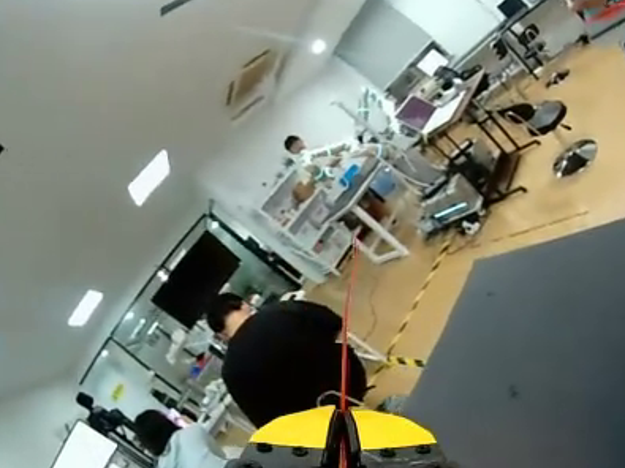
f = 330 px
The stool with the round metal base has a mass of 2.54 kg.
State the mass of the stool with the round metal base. The stool has a mass of 2.54 kg.
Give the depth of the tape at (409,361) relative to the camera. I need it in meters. 1.85 metres.
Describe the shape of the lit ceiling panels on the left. They are four-sided panels that look like slanted rectangles.
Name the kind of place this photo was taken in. It looks like an indoor lab or workshop with desks and equipment.
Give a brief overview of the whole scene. The camera is tilted, showing a cluttered room with people, work tables, a laptop and a stool on a tan floor. A person in black is in the middle foreground, and a large dark grey surface fills the lower right. The yellow and black end of the gripper shows at the bottom edge.
